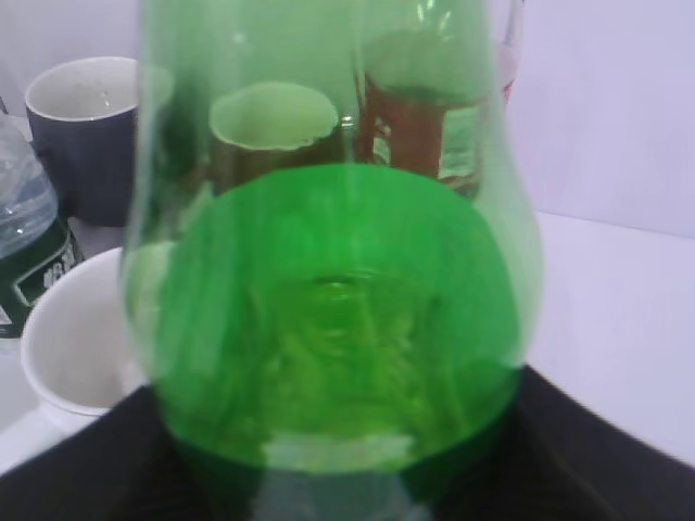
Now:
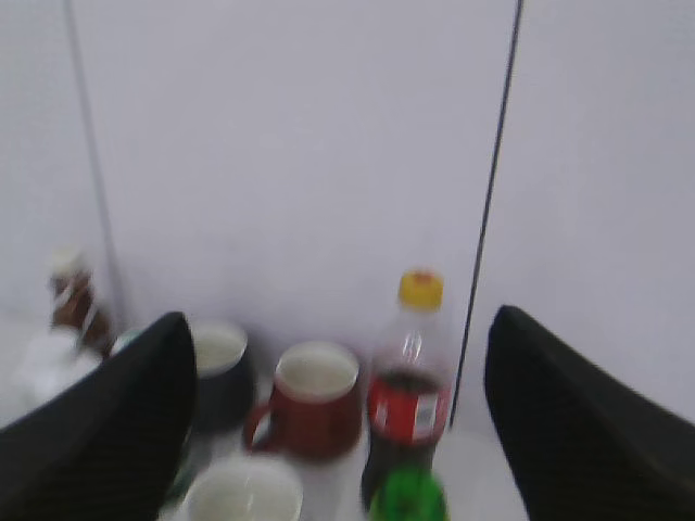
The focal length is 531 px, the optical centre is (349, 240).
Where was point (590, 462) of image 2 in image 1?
on the gripper
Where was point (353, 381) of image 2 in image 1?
[329, 132]
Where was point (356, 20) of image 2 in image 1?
out of view
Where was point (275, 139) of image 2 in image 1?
out of view
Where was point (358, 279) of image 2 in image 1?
out of view
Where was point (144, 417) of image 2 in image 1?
on the gripper
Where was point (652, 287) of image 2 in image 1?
out of view
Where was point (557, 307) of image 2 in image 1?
out of view
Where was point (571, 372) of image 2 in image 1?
on the gripper
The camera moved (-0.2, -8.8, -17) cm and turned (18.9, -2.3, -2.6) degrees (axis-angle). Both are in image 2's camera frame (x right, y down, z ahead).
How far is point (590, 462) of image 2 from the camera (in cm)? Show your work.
Match in image 1: it moves with the camera, so can't triangulate
Estimated depth ≈ 7.8 cm
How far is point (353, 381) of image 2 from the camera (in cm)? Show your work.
Match in image 1: (329, 132)
Lens distortion: small
Without the rotation = (329, 132) rotated by (-18.9, 2.3, 2.6) degrees = (352, 309)
Disparity in y = 309 - 381 = -72 px
Pixels from centre = 309 - 240 = 69 px
Depth = (focal length * move down - pixels from centre * move ahead) / disparity = (531 * (-8.8) - 69 * (-17)) / (-72) = (-4672.8 - (-1173)) / (-72) = -3499.8 / (-72) = 48.6 cm
